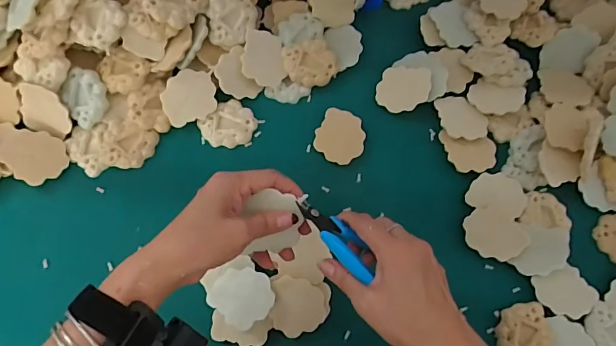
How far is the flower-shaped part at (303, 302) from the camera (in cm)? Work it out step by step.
Edges: (289, 275), (289, 338)
Real size ≈ 6.5 cm
Size in the image = 338 - 275 = 63 px
Focal length ≈ 430 px
Distance from the camera = focal length * real size / size in the image = 430 * 6.5 / 63 = 44.4 cm
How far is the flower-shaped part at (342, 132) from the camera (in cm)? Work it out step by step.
Edges: (339, 109), (339, 164)
Real size ≈ 6.6 cm
Size in the image = 164 - 109 = 55 px
Distance from the camera = focal length * real size / size in the image = 430 * 6.6 / 55 = 51.6 cm
